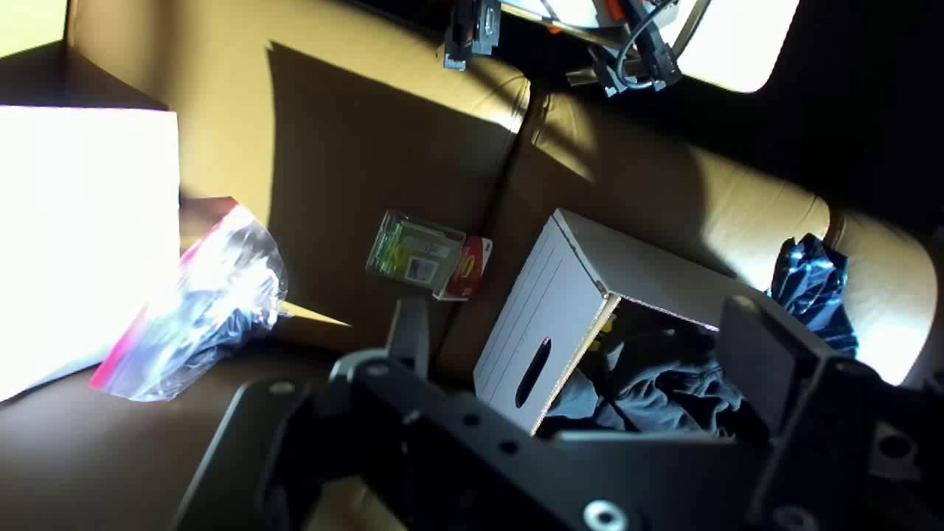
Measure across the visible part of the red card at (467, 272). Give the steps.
Real size ≈ 10.7 cm
Opposite edges: (455, 299), (483, 237)
Size in the image = √((483 − 455)² + (299 − 237)²) = 68 px
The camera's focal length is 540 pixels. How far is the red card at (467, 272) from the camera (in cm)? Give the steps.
Distance = focal length × real size / size in the image = 540 × 10.7 / 68 = 85.0 cm
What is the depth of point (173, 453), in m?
0.613
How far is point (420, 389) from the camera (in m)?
0.111
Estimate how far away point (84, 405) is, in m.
0.614
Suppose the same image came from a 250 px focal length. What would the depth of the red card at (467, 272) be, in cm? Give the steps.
Distance = focal length × real size / size in the image = 250 × 10.7 / 68 = 39.3 cm
